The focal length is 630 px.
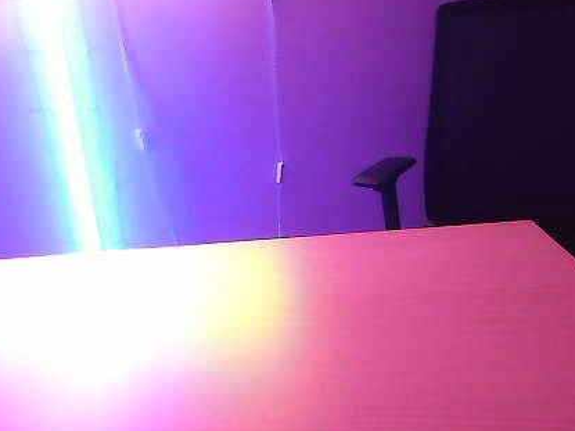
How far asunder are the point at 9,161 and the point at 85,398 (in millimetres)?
1619

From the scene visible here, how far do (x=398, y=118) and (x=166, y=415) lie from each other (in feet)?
5.043

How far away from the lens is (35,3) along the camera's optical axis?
1742 mm

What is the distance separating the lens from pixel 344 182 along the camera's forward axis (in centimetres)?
190.4

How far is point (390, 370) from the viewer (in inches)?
18.13

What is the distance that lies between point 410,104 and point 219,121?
1.798 feet

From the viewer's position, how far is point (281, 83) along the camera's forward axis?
72.04 inches

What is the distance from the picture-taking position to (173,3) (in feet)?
5.824

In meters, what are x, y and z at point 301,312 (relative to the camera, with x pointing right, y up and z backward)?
(0.012, -0.086, -0.557)

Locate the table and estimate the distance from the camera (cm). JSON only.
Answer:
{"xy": [340, 376], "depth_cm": 45.6}

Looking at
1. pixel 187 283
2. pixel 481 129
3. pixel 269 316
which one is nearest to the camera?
pixel 269 316

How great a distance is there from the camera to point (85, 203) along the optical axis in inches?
75.66

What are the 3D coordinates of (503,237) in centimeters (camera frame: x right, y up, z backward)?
(22.9, -2.4, -69.3)

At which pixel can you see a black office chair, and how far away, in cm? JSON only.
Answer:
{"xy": [541, 97], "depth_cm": 150.5}

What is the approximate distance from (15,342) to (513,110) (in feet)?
4.278

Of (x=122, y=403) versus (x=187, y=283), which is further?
(x=187, y=283)

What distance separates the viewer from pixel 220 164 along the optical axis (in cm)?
189.3

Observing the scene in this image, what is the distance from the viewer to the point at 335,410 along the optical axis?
418 millimetres

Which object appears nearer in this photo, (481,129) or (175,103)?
(481,129)
